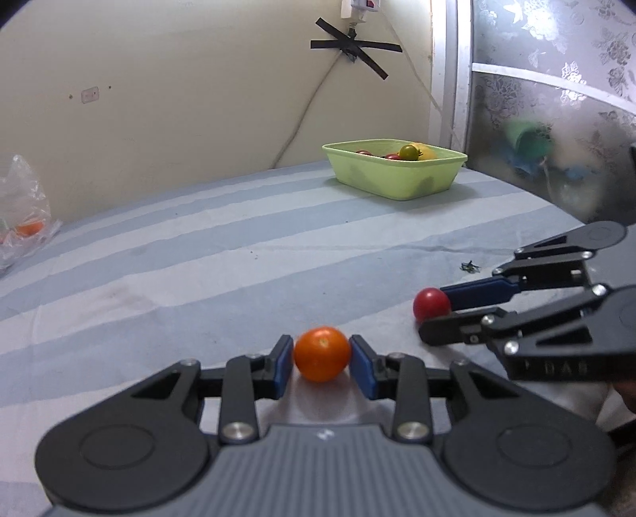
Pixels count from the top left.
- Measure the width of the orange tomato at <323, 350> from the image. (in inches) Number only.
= 1.1
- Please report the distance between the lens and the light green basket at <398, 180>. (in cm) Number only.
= 32.6
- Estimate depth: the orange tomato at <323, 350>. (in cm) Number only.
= 13.2
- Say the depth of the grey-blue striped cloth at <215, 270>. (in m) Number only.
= 0.230
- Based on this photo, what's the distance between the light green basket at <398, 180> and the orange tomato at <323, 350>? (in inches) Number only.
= 10.1
